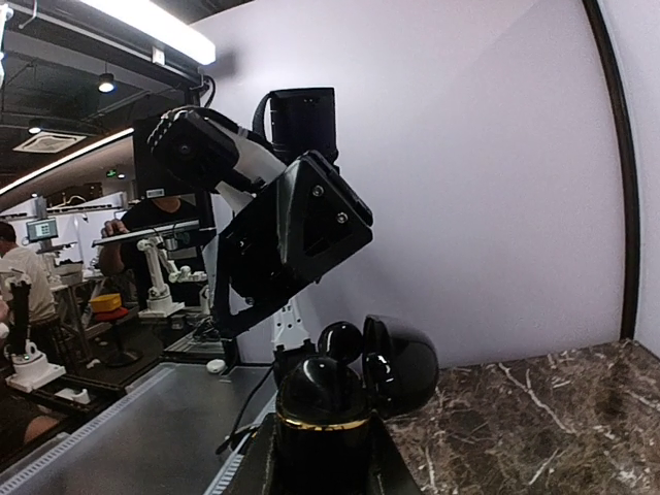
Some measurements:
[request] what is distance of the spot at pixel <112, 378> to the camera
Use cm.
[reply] approx. 245.2cm
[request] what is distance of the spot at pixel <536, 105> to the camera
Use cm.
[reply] approx. 63.5cm
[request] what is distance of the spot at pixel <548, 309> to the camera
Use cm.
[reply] approx. 69.5cm
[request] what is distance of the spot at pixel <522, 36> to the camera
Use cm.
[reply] approx. 61.3cm
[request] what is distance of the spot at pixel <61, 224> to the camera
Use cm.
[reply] approx. 304.0cm
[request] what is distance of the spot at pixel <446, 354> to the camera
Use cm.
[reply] approx. 76.0cm
